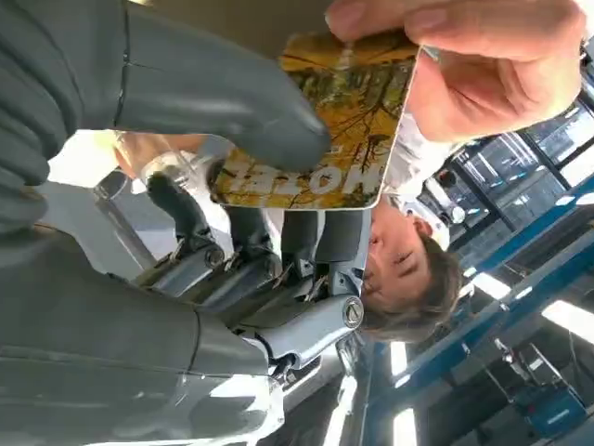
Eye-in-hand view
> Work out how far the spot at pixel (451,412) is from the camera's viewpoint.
3.49m
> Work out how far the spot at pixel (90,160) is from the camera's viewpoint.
0.61m
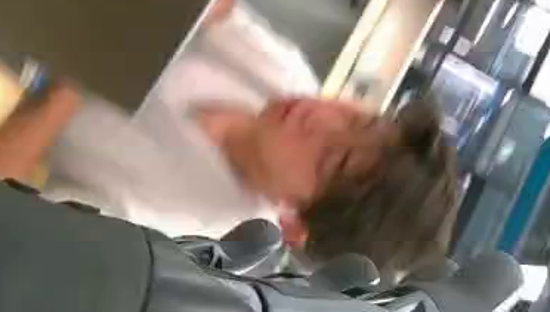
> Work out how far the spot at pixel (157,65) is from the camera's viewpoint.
0.40m
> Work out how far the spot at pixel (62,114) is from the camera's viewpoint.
0.77m
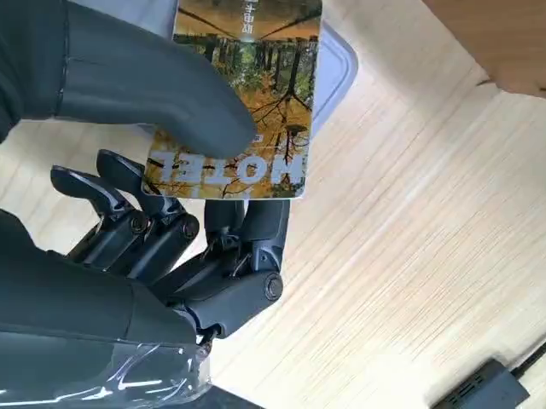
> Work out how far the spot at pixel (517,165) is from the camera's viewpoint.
0.26m
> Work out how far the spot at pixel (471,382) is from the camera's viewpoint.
0.32m
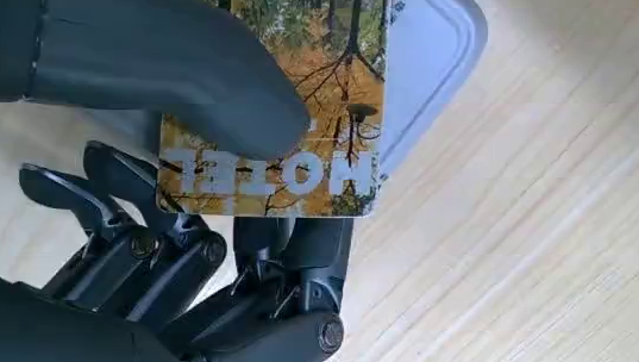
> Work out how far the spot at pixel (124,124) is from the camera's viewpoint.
0.17m
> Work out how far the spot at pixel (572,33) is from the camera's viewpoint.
0.18m
